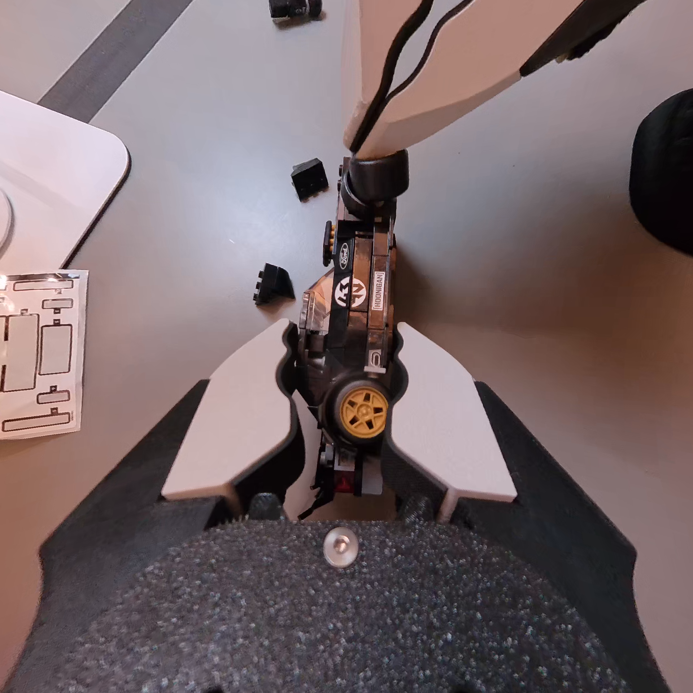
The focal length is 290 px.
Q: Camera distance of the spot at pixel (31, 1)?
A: The depth is 252 mm.
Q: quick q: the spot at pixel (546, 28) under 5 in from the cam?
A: Yes.
